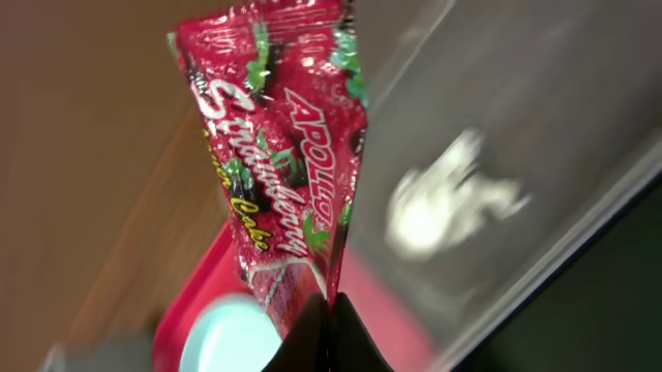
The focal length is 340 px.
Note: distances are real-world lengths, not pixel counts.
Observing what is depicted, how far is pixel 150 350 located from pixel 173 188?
21.1 centimetres

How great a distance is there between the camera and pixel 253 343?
33.1cm

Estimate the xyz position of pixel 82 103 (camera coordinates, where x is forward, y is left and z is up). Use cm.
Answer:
(38.7, 28.6, 9.4)

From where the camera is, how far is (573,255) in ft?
0.660

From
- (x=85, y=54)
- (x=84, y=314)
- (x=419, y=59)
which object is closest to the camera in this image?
(x=419, y=59)

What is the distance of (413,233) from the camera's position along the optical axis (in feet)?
0.838

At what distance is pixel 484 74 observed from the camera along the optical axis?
0.247 meters

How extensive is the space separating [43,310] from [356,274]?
1.805 feet

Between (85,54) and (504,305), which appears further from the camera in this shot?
(85,54)

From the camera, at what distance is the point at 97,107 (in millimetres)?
399

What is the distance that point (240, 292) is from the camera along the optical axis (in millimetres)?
355

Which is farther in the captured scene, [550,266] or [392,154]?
[392,154]

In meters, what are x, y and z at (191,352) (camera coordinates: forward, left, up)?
(0.368, 0.150, -0.186)

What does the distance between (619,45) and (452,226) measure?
15.1 cm

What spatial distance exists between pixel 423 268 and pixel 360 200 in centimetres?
7.6

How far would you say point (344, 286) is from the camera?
284 millimetres

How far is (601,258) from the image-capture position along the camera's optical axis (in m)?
0.194

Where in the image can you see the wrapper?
(296, 145)

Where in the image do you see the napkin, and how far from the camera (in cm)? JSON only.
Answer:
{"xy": [448, 198], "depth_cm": 24.8}
